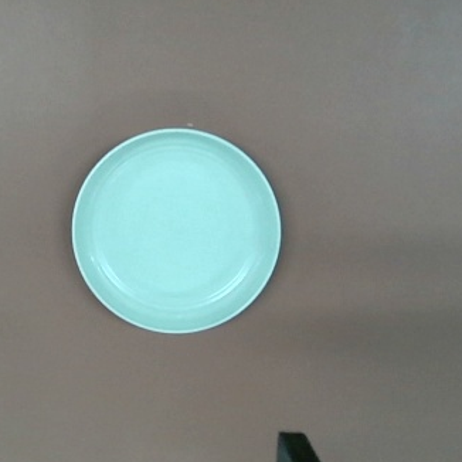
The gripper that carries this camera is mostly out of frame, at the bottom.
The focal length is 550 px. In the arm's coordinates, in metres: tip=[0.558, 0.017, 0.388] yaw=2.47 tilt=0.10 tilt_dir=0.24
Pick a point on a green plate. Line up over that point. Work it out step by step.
Green plate: at (176, 228)
Spot straight below the gripper: (164, 230)
Gap right in the picture ≈ 0.012 m
Gap up in the picture ≈ 0.002 m
Picture right, in the arm's axes = (cos(yaw), sin(yaw)) = (cos(2.47), sin(2.47)) = (-0.783, 0.622)
Picture up, in the arm's axes = (-sin(yaw), cos(yaw)) = (-0.622, -0.783)
Move = gap right * picture right + gap up * picture up = 0.012 * (-0.783, 0.622) + 0.002 * (-0.622, -0.783) = (-0.011, 0.006) m
Goal = tip + move = (0.558, 0.017) + (-0.011, 0.006) = (0.547, 0.023) m
Length of the move = sqrt((-0.011)^2 + 0.006^2) = 0.013 m
Lined up to begin with (within 0.02 m)? 0.013 < 0.02, so yes
